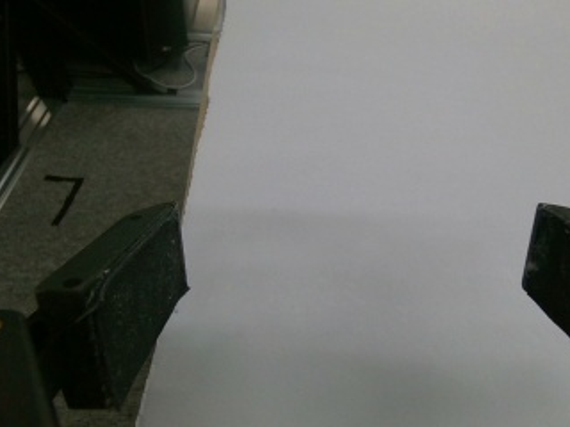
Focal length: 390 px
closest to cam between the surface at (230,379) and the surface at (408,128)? The surface at (230,379)
